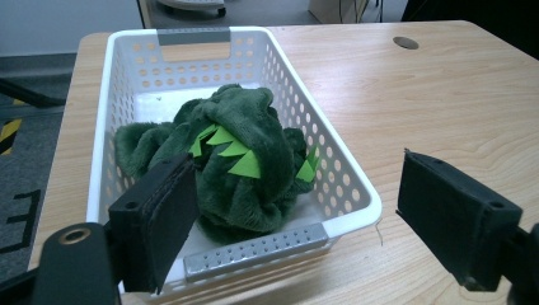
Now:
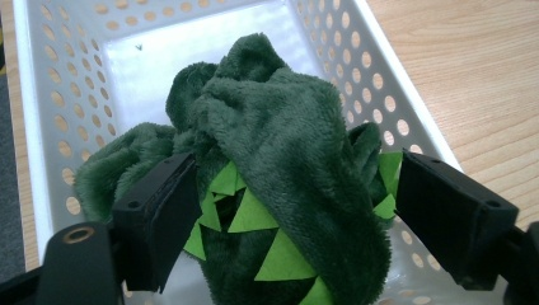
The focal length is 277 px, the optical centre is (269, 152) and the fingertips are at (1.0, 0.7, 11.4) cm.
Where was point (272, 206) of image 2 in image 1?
[232, 122]
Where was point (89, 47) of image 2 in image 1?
[129, 91]
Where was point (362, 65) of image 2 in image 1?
[299, 109]
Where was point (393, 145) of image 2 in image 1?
[313, 145]
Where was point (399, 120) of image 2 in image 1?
[320, 135]
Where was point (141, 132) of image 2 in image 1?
[157, 123]
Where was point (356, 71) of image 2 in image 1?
[293, 109]
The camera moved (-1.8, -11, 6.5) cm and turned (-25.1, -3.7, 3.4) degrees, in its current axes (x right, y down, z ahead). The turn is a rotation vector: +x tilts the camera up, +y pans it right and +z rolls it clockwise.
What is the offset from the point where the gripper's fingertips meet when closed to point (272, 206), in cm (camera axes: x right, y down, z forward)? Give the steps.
Same point in image 1: (232, 122)
Lens distortion: small
Without the rotation = (232, 122) rotated by (25.1, 3.7, -3.4) degrees = (240, -13)
Shift in y = -13 - 206 = -219 px
Pixels from centre = -13 - 152 = -165 px
Depth = (focal length × move down - pixels from centre × move ahead) / shift = (277 × (-11) - (-165) × 6.5) / (-219) = (-3047 - (-1072.5)) / (-219) = -1974.5 / (-219) = 9.0 cm
Right of the camera = (x - centre x) × depth / focal length = (272 - 269) × 9.0 / 277 = 0.1 cm
Down from the camera = (y - centre y) × depth / focal length = (206 - 152) × 9.0 / 277 = 1.8 cm
From the fingertips = (right, down, depth) - fingertips = (0.1, 1.8, 9.0) - (1.0, 0.7, 11.4) = (-0.9, 1.1, -2.4) cm
Would closing now pinch that exact spot? maybe
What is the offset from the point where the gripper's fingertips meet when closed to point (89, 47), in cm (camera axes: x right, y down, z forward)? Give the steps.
Same point in image 1: (129, 91)
Lens distortion: small
Without the rotation = (129, 91) rotated by (25.1, 3.7, -3.4) degrees = (116, -45)
Shift in y = -45 - 47 = -92 px
Pixels from centre = -45 - 152 = -197 px
Depth = (focal length × move down - pixels from centre × move ahead) / shift = (277 × (-11) - (-197) × 6.5) / (-92) = (-3047 - (-1280.5)) / (-92) = -1766.5 / (-92) = 19.2 cm
Right of the camera ≈ -12.6 cm
Down from the camera ≈ -7.4 cm
From the fingertips = (right, down, depth) - fingertips = (-12.6, -7.4, 19.2) - (1.0, 0.7, 11.4) = (-13.6, -8.1, 7.8) cm
Would closing now pinch that exact spot? no
